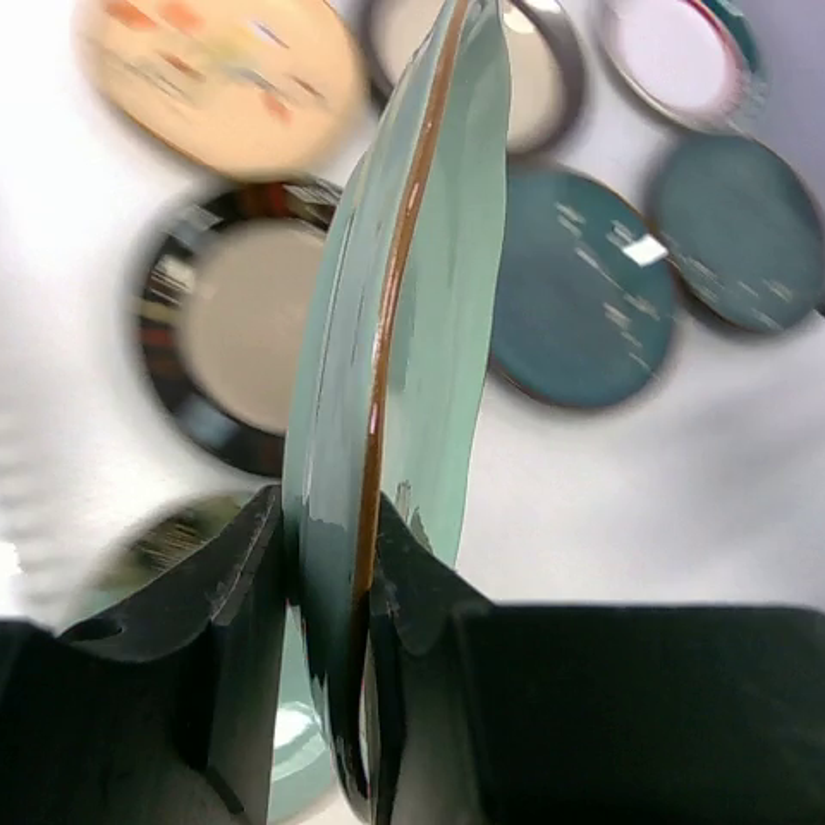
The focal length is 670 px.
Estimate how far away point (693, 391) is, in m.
0.59
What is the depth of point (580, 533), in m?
0.52
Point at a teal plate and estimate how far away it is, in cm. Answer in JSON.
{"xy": [585, 299], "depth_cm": 56.7}
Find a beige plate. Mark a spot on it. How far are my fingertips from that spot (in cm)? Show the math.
Where the fingertips would meet: pixel (325, 499), depth ≈ 14.9 cm
Beige plate: pixel (248, 85), depth ≈ 51.9 cm
Ahead = object depth - fingertip depth = 51.9 - 14.9 = 37.0 cm
Right of the fingertips ≈ -7.4 cm
Down from the fingertips ≈ -28.0 cm
Distance = √(ahead² + right² + down²) = √(37.0² + (-7.4)² + (-28.0)²) = 47.0 cm
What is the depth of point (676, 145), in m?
0.64
